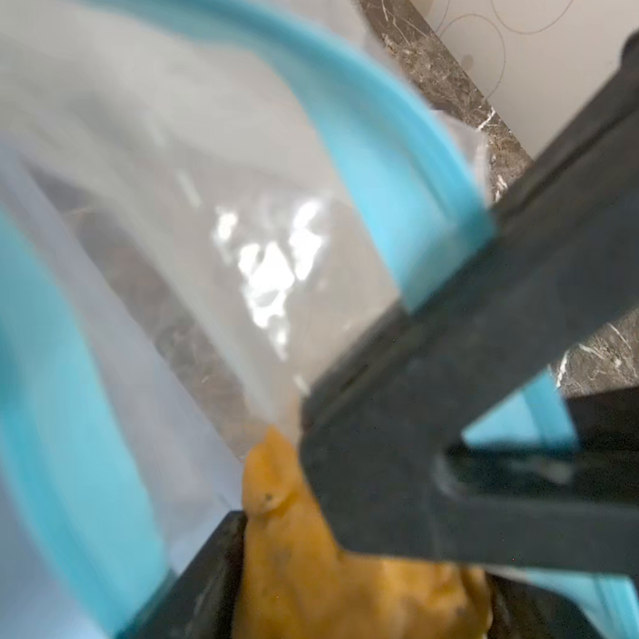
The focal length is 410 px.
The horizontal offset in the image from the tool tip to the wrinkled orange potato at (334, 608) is 5 mm to the left.
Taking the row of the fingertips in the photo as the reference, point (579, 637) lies below it.
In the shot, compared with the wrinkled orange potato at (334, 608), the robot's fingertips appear higher.
